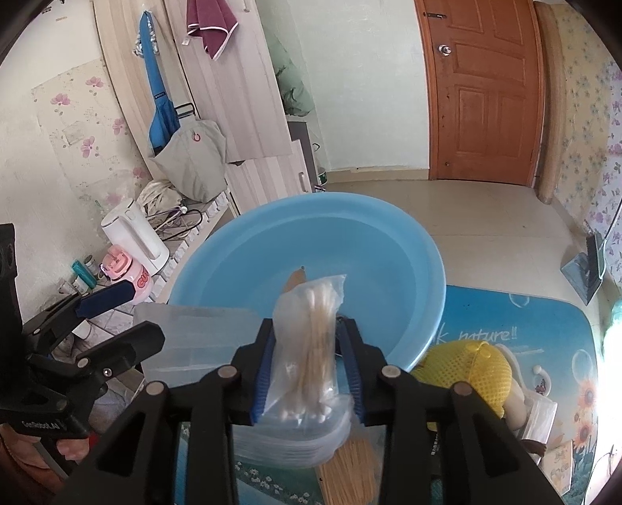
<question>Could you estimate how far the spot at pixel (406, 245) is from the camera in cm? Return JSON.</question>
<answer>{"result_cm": 21.8}</answer>
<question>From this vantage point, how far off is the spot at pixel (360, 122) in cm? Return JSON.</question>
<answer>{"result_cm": 129.2}</answer>
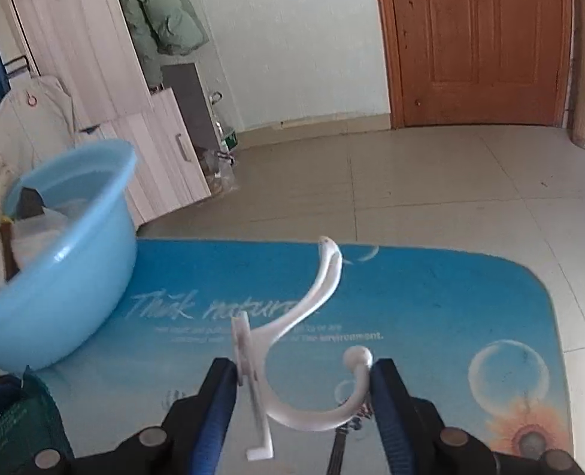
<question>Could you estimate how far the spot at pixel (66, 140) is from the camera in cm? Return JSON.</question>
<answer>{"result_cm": 84.1}</answer>
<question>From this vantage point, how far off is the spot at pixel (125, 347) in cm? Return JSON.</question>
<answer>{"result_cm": 23.3}</answer>
